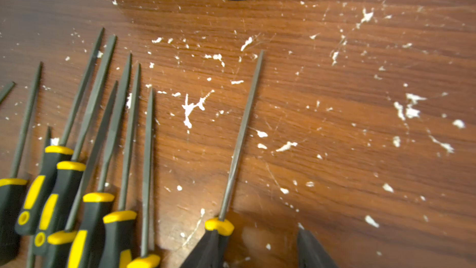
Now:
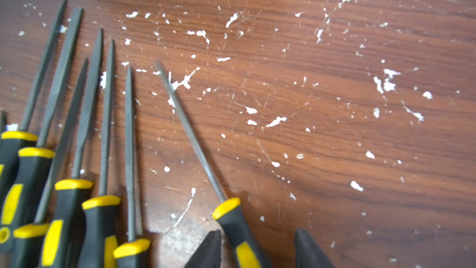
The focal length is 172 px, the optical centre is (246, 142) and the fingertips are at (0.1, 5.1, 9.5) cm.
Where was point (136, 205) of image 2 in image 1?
[150, 221]
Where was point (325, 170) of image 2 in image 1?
[337, 201]
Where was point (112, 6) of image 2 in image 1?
[141, 33]
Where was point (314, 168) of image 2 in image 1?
[325, 198]
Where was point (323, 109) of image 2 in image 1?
[336, 135]
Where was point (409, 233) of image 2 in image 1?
out of view
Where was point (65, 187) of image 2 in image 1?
[91, 200]
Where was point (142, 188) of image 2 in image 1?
[156, 205]
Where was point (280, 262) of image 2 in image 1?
out of view
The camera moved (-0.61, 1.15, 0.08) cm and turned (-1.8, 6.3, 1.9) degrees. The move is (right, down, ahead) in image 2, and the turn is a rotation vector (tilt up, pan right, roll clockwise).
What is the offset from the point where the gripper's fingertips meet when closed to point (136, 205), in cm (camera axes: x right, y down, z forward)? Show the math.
Same point in image 1: (150, 221)
Lens distortion: small
Without the rotation = (150, 221) rotated by (1.8, -6.3, -1.9) degrees = (128, 223)
Shift in y = 223 - 205 = 18 px
Pixels from centre = 223 - 142 = 81 px
Depth = (focal length * move down - pixels from centre * move ahead) / shift = (172 * 1.15 - 81 * 0.08) / 18 = (197.8 - 6.48) / 18 = 191.32 / 18 = 10.6 cm
Right of the camera ≈ -6.7 cm
Down from the camera ≈ 3.7 cm
Offset = (right, down, depth) - fingertips = (-6.7, 3.7, 10.6) - (0.1, 5.1, 9.5) = (-6.8, -1.4, 1.1) cm
Between the fingers? no
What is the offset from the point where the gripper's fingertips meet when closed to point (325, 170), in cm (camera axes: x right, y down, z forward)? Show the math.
Same point in image 1: (337, 201)
Lens distortion: small, but non-square pixels can throw off triangulation
Depth ≈ 10.9 cm
Right of the camera ≈ 5.0 cm
Down from the camera ≈ 1.6 cm
Offset = (right, down, depth) - fingertips = (5.0, 1.6, 10.9) - (0.1, 5.1, 9.5) = (4.9, -3.5, 1.4) cm
Between the fingers? no
